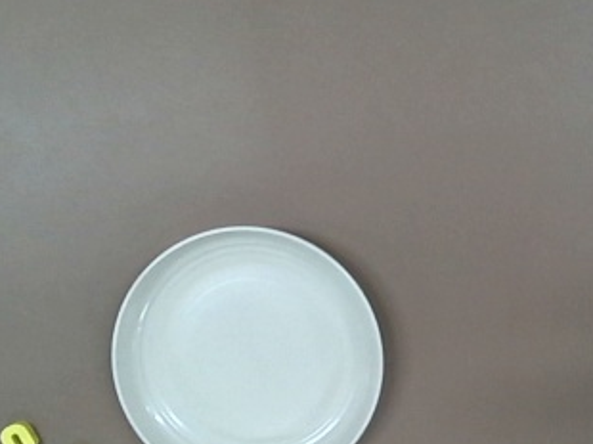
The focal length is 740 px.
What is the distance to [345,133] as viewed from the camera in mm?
539

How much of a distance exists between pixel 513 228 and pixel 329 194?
136 millimetres

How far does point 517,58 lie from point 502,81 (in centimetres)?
1.9

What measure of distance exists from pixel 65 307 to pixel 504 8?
0.39m

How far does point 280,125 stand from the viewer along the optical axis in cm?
54.4

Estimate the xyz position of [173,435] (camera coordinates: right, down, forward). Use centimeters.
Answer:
(-9.2, 16.1, 55.8)

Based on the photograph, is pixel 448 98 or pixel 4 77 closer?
pixel 448 98

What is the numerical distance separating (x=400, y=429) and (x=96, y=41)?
0.36 meters

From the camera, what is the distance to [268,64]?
54.2 cm

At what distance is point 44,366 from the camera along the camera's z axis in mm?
580

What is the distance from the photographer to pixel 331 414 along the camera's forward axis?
1.793ft

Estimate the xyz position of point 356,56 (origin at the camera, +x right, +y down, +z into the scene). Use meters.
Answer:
(0.044, -0.117, 0.534)

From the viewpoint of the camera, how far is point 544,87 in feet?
1.70

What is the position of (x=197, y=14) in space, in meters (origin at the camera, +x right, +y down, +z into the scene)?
(-0.068, -0.147, 0.545)

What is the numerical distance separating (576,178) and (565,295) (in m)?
0.09

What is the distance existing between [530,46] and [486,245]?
0.14 metres

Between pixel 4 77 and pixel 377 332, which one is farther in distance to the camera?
pixel 4 77

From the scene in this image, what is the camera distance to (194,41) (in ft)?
1.79

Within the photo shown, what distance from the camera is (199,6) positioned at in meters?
0.55

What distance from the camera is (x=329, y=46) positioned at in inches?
21.09
